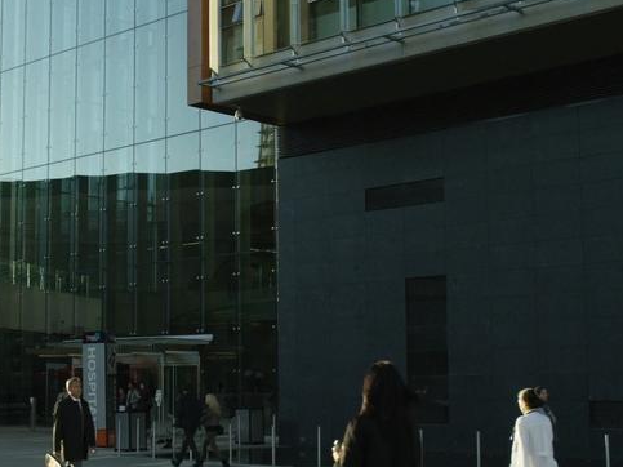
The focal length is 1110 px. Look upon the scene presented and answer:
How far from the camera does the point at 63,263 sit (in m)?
38.6

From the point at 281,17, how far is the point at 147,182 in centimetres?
1280

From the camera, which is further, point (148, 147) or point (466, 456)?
point (148, 147)

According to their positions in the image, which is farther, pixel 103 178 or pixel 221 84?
pixel 103 178

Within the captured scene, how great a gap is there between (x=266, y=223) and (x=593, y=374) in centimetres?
1243

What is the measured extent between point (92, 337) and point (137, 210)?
9.43 metres

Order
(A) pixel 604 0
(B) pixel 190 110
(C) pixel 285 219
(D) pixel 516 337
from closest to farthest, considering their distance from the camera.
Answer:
(A) pixel 604 0 < (D) pixel 516 337 < (C) pixel 285 219 < (B) pixel 190 110

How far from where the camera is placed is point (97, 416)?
26.7m

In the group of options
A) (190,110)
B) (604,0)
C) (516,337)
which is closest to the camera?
(604,0)

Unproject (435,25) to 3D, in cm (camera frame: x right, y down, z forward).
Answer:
(222, -377, 2049)

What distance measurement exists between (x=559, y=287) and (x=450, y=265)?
245 centimetres

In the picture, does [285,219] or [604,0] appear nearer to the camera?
[604,0]

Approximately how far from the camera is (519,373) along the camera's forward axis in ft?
71.5

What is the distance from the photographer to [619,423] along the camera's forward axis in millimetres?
20561

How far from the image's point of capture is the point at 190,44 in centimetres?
2530

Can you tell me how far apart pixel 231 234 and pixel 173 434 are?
8.49 m

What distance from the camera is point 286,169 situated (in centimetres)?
2629

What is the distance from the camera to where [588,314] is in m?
21.0

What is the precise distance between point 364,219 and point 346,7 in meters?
4.77

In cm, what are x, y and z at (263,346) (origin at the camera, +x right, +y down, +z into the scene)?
(-132, 311, 3062)

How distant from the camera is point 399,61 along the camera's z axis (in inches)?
836

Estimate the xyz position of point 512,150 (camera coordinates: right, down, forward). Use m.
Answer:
(3.92, -1.63, 22.28)

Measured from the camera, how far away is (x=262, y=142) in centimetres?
3143
